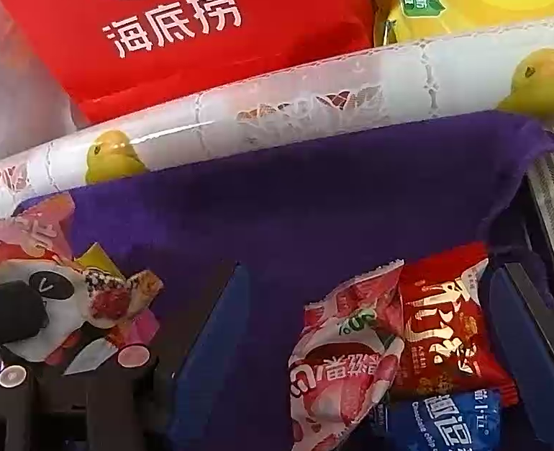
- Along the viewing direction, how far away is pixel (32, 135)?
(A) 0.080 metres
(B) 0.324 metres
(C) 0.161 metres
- (B)
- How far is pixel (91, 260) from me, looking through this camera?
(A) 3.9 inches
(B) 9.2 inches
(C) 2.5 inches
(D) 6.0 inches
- (B)
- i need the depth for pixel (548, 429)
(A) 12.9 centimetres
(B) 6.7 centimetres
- (B)
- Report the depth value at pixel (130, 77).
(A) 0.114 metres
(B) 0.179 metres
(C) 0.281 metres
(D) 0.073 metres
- (C)
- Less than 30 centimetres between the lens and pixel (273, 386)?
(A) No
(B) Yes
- (B)
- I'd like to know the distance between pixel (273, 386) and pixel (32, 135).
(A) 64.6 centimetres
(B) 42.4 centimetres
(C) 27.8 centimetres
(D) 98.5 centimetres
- (C)
